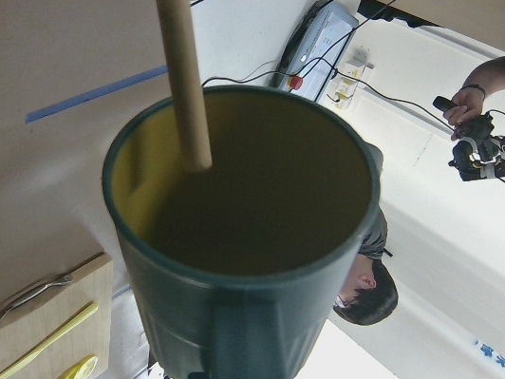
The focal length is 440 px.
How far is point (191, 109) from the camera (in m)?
0.13
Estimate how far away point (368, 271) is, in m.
1.54
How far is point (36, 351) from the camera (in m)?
0.60
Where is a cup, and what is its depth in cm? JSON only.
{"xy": [238, 250], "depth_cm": 18.9}
